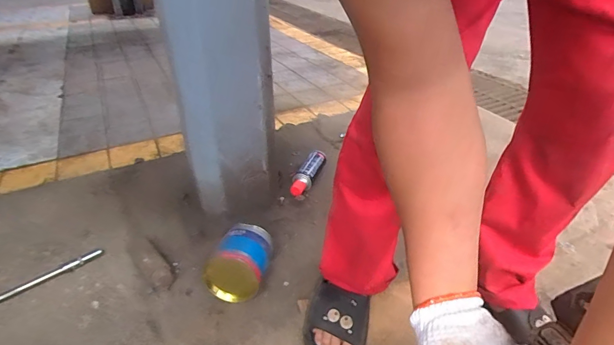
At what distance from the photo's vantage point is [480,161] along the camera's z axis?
0.349 m

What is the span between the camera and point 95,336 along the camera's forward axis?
2.261ft

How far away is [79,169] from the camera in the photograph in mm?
1202

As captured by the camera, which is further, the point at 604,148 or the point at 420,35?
the point at 604,148

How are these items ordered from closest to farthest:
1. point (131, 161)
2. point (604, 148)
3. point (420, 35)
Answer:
point (420, 35) < point (604, 148) < point (131, 161)

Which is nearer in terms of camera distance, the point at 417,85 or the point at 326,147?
the point at 417,85

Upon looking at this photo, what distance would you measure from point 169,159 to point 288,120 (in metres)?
0.522

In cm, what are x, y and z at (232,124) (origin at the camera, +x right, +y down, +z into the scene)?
(-16.3, -10.4, 80.5)

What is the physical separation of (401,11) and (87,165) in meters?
1.226

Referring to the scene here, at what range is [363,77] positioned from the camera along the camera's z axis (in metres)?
1.799

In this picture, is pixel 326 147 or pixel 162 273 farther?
pixel 326 147

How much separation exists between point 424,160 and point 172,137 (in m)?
1.155

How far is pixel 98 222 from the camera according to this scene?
98.4cm

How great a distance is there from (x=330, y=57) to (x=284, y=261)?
1.578 meters

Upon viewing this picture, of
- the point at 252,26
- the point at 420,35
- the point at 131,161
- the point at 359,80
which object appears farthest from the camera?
the point at 359,80

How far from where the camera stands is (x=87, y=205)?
103.7cm

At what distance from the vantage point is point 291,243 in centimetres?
88.5

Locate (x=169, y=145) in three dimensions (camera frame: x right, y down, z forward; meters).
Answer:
(-0.479, -0.095, 1.290)

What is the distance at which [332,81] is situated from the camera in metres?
1.862

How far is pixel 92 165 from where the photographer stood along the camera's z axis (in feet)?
3.991

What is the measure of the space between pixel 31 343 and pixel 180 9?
0.672 meters

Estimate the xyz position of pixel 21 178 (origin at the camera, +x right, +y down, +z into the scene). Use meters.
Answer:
(-0.909, 0.020, 1.178)

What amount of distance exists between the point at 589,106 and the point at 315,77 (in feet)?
5.068
